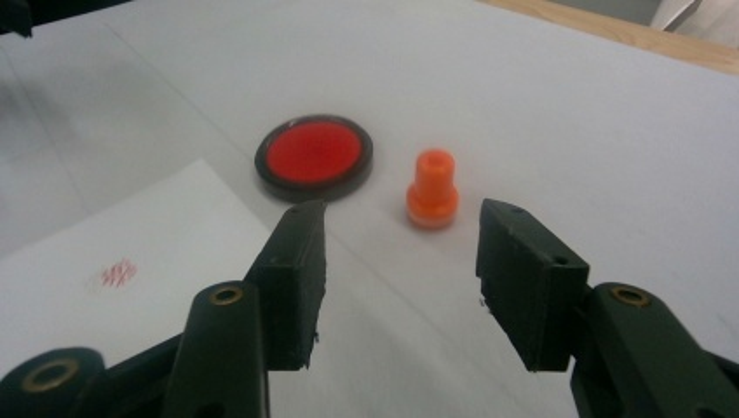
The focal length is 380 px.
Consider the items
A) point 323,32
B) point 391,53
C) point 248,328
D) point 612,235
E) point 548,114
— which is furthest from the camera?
point 323,32

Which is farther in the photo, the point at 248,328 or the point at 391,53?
the point at 391,53

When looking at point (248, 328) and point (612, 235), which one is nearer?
point (248, 328)

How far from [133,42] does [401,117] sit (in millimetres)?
293

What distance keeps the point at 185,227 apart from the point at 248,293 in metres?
0.157

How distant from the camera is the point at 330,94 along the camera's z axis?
0.285 meters

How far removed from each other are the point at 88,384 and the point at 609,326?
7.9 cm

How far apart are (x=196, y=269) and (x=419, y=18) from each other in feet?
1.034

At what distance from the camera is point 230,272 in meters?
0.183

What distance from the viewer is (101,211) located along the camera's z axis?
21.6cm

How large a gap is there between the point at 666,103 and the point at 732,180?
75mm

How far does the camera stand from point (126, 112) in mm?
286

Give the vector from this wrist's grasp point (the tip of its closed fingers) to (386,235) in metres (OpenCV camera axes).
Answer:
(0.000, 0.007, 0.080)

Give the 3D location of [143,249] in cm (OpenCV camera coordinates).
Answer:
(-11.7, 2.1, 19.5)

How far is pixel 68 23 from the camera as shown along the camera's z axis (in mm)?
406

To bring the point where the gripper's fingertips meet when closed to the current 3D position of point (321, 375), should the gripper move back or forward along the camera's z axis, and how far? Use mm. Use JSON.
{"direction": "forward", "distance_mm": 35}

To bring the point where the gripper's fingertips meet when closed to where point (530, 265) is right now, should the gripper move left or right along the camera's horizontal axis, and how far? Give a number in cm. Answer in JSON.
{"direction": "right", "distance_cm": 2.4}

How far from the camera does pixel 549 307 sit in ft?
0.236

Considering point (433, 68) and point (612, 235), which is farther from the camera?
point (433, 68)

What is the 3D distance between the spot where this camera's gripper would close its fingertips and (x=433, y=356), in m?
0.067

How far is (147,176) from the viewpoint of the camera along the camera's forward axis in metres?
0.235

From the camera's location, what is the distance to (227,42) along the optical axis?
0.356 metres

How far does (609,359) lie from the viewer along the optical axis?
5.9cm

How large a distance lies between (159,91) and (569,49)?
0.337m

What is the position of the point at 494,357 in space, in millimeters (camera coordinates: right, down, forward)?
(49, 59, 148)

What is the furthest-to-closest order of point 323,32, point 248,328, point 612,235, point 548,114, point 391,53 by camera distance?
point 323,32 > point 391,53 > point 548,114 > point 612,235 > point 248,328

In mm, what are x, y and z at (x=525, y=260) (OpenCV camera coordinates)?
(32, 11, 78)
